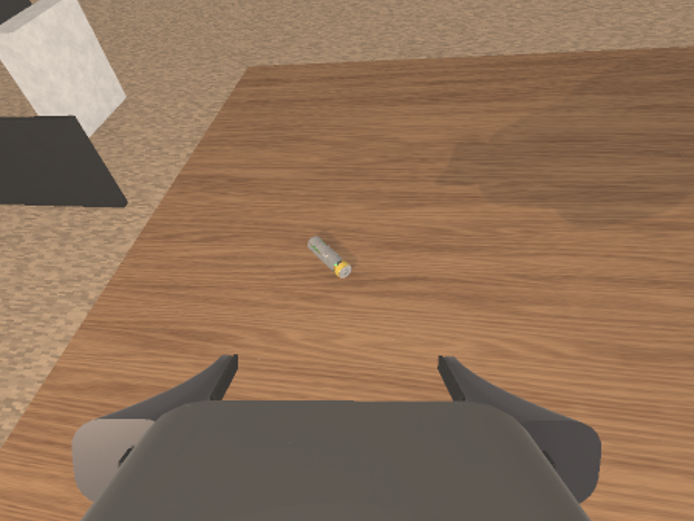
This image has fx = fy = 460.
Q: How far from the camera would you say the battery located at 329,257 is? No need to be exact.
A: Around 41 cm.
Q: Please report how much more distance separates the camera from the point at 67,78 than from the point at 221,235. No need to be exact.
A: It's 170 cm farther away.
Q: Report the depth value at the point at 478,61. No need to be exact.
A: Its depth is about 64 cm.
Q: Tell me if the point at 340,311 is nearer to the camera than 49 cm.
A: yes
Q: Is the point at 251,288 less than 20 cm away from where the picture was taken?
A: no
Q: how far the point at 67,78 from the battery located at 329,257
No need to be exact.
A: Best guess: 236 cm.
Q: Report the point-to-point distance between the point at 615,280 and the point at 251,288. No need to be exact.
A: ~30 cm
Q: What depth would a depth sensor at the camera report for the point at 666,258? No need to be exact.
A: Looks like 38 cm.
